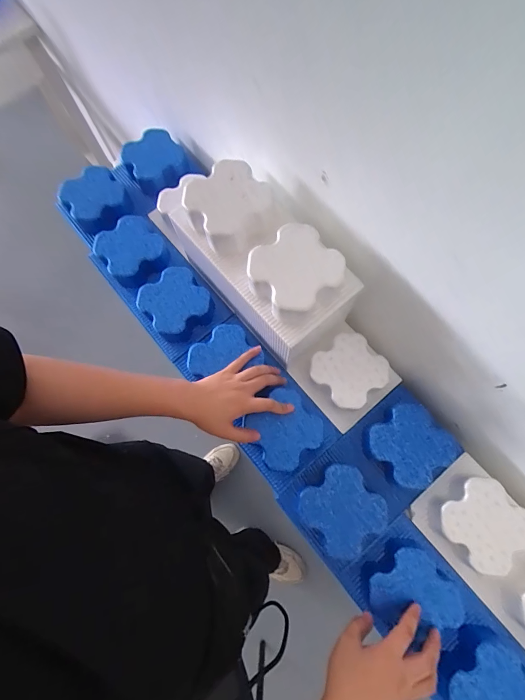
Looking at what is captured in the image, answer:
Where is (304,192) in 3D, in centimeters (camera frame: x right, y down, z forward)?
(6.3, -23.5, 50.3)

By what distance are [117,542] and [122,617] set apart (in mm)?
89

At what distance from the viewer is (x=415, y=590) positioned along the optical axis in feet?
1.584

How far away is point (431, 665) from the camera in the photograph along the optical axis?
421mm

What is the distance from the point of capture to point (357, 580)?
532 millimetres

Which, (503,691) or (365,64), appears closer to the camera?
(503,691)

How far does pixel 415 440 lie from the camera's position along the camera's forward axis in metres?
0.537

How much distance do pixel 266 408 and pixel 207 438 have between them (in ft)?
3.077

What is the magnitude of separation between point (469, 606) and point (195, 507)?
0.455 m

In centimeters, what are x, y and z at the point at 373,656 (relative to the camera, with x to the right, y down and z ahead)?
(13.8, 38.0, 41.7)

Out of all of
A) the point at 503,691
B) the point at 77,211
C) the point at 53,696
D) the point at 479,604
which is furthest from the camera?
the point at 77,211

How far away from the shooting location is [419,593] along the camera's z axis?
0.481 m

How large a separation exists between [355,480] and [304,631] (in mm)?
1193

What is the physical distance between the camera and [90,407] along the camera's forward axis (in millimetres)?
463

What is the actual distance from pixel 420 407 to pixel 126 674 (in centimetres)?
54.2

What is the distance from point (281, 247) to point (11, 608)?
56.9 centimetres

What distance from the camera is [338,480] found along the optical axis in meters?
0.523

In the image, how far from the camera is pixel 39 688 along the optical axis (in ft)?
1.261

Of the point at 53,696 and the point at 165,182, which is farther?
the point at 165,182

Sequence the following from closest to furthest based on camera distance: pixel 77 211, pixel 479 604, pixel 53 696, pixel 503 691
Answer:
pixel 53 696 < pixel 503 691 < pixel 479 604 < pixel 77 211

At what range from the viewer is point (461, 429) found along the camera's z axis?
23.35 inches

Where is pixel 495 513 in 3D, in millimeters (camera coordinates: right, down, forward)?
(349, 244, 503)

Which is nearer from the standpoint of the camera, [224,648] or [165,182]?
[224,648]
